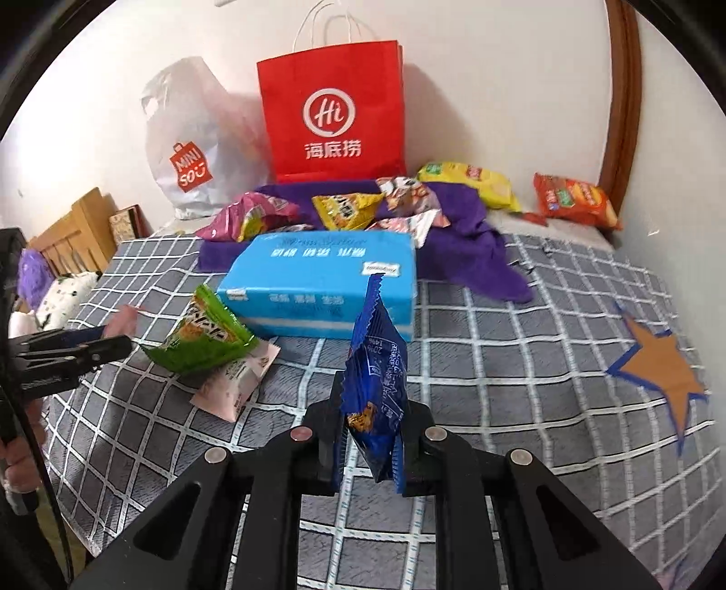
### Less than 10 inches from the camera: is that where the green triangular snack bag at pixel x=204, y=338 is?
Yes.

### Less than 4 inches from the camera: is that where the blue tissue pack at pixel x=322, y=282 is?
No.

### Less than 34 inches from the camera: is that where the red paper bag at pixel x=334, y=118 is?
Yes.

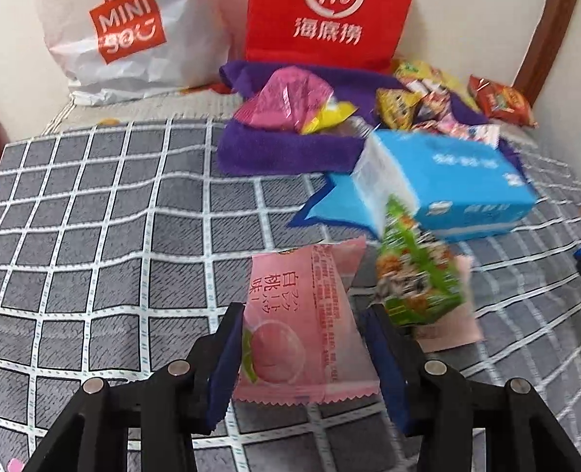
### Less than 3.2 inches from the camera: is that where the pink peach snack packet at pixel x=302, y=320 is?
No.

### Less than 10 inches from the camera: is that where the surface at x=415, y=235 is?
Yes.

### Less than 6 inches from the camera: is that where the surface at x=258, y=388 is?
Yes.

